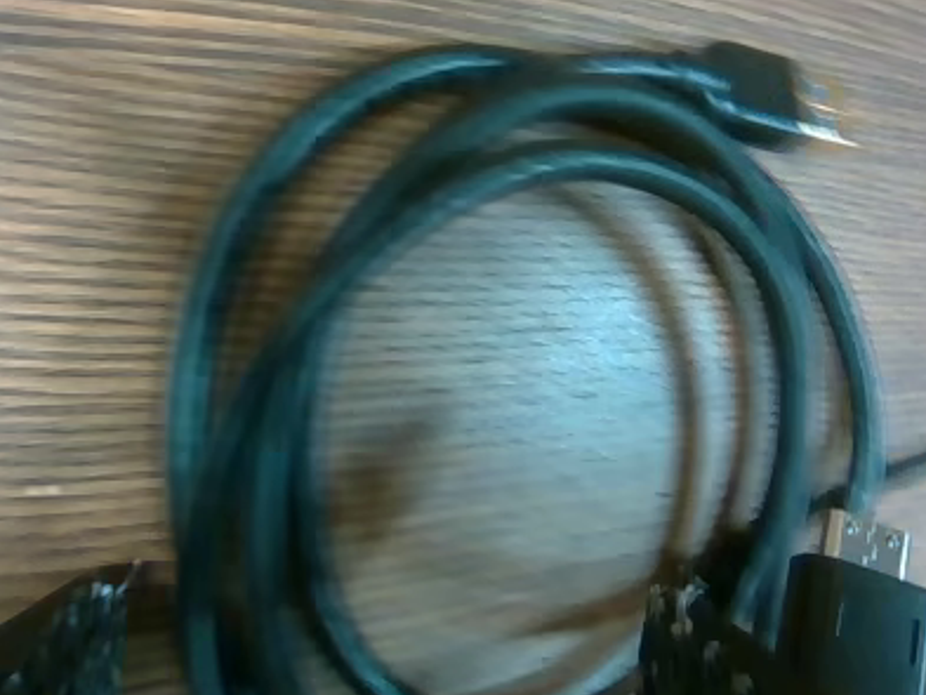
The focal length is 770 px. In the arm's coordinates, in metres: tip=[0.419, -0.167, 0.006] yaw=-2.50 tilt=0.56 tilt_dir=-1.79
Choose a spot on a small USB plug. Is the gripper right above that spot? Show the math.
Small USB plug: pixel (858, 616)
Spot straight below the gripper: (333, 568)
Offset right in the picture: about 0.095 m
Offset up in the picture: about -0.018 m
Picture right, in the arm's axes = (cos(yaw), sin(yaw)) = (cos(-2.50), sin(-2.50)) = (-0.801, -0.598)
Picture up, in the arm's axes = (-sin(yaw), cos(yaw)) = (0.598, -0.801)
Move = offset right * picture right + offset up * picture up = 0.095 * (-0.801, -0.598) + (-0.018) * (0.598, -0.801) = (-0.087, -0.042) m
Target = tip + move = (0.419, -0.167) + (-0.087, -0.042) = (0.332, -0.209) m
Distance to move = sqrt((-0.087)^2 + (-0.042)^2) = 0.097 m
Lined up (within 0.02 m)? 0.097 >= 0.02, so no
